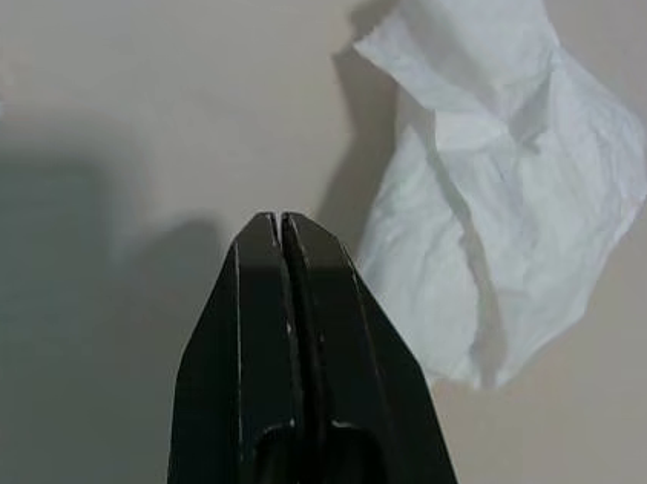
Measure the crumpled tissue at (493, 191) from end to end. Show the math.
Actual size ~ 8.8 cm
Edges: (379, 25), (580, 318)
Apparent size = sqrt((580 - 379)**2 + (318 - 25)**2) = 355 px
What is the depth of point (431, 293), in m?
0.14
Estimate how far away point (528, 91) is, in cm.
15.1
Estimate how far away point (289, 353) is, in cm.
7.0
